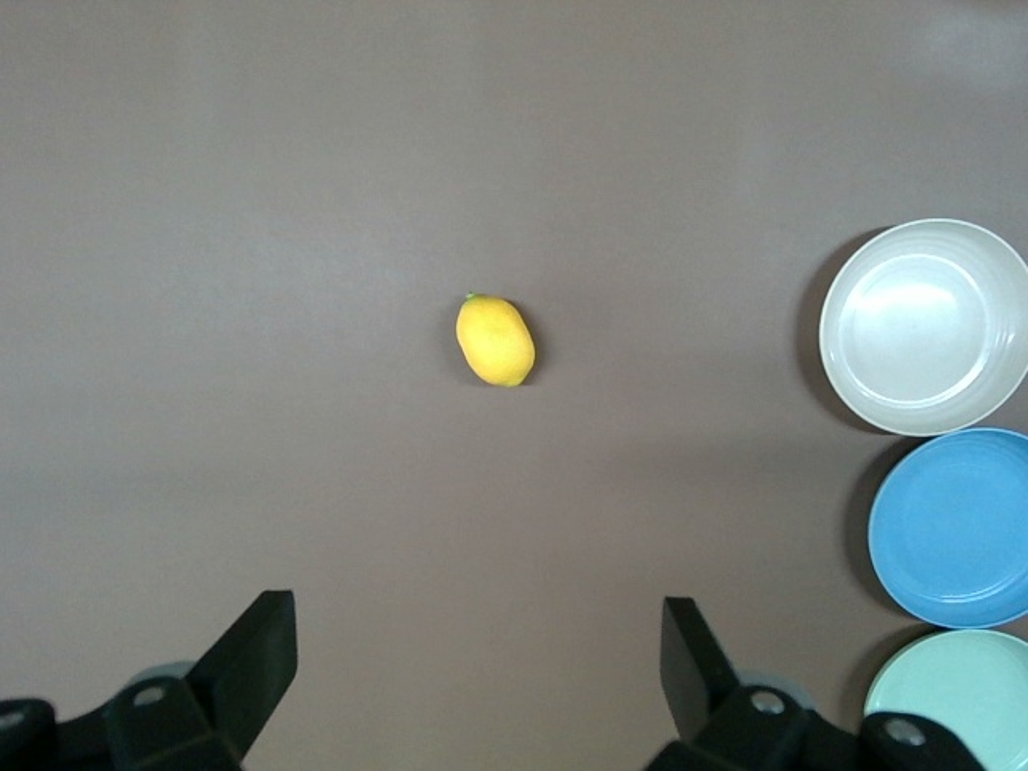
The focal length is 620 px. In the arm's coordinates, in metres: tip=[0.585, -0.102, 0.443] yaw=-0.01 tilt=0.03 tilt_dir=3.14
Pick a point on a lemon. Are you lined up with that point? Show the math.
Lemon: at (493, 338)
Where the gripper would land: (524, 415)
Error right in the image ~ -0.024 m
Error up in the image ~ 0.076 m
Image right, in the arm's axes = (cos(yaw), sin(yaw)) = (cos(-0.01), sin(-0.01)) = (1.000, -0.010)
Image up, in the arm's axes = (-sin(yaw), cos(yaw)) = (0.010, 1.000)
Move = error right * image right + error up * image up = -0.024 * (1.000, -0.010) + 0.076 * (0.010, 1.000) = (-0.023, 0.076) m
Goal = tip + move = (0.585, -0.102) + (-0.023, 0.076) = (0.562, -0.026) m
Distance to move = sqrt((-0.023)**2 + 0.076**2) = 0.079 m
Lined up (within 0.02 m)? 0.079 >= 0.02, so no
